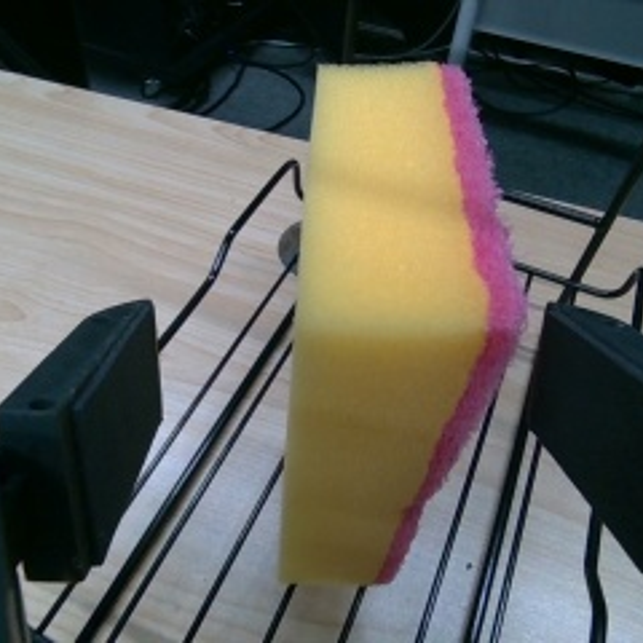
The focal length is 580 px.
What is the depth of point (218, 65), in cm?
170.0
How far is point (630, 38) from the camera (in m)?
1.27
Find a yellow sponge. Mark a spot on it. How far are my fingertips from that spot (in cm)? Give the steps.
Where the fingertips would meet: at (344, 366), depth ≈ 11.2 cm
Yellow sponge: at (389, 322), depth ≈ 7.6 cm
Ahead = object depth - fingertip depth = 7.6 - 11.2 = -3.6 cm
Right of the fingertips ≈ 0.3 cm
Down from the fingertips ≈ -0.8 cm
Straight-line distance = sqrt(ahead^2 + right^2 + down^2) = sqrt((-3.6)^2 + 0.3^2 + (-0.8)^2) = 3.7 cm
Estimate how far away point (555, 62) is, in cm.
171.8
